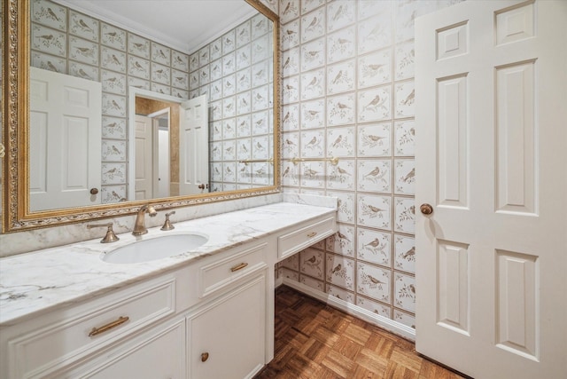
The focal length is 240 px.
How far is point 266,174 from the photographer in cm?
202

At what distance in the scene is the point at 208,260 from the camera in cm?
95

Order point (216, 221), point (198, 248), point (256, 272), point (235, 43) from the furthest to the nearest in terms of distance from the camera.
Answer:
point (235, 43) > point (216, 221) > point (256, 272) > point (198, 248)

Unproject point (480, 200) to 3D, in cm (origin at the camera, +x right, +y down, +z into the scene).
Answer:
(99, 5, 119)

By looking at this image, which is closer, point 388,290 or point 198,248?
point 198,248

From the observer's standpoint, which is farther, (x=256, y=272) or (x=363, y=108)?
(x=363, y=108)

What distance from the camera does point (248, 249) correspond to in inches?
44.1

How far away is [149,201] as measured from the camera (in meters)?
1.30

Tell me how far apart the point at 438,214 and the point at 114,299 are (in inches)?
59.2

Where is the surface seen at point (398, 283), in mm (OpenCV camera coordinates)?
(753, 616, 1558)

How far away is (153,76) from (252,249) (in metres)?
1.09

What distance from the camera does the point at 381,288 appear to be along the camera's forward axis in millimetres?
1634

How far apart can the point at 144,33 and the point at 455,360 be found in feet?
8.04

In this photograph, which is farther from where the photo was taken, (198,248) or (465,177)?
(465,177)

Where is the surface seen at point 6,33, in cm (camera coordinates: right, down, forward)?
(-103, -58, 88)

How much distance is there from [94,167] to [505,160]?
6.42 feet

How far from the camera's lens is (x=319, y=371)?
1.32 m

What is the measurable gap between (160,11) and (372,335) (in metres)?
2.36

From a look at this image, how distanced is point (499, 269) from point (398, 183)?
0.65 metres

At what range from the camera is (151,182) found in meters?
1.32

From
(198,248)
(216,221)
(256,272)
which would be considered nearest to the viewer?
(198,248)

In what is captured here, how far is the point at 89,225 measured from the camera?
41.7 inches

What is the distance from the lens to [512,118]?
3.64 feet
